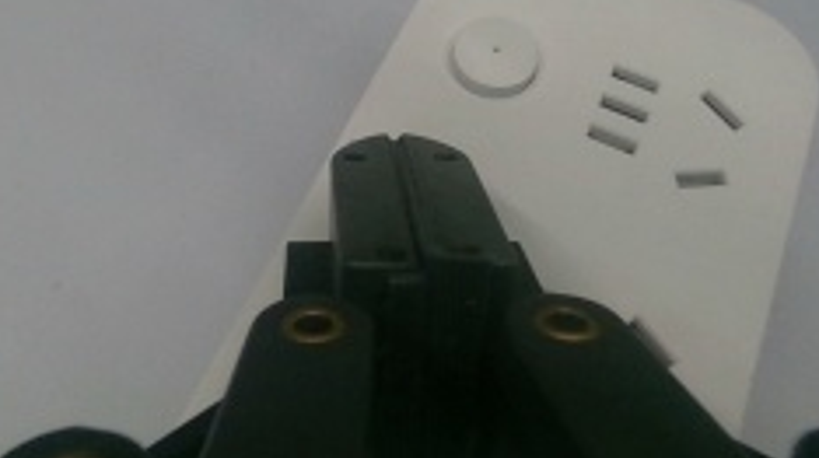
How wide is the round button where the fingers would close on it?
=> 1.4 centimetres
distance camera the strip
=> 11.4 centimetres
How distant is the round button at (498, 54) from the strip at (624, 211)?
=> 3.2 centimetres
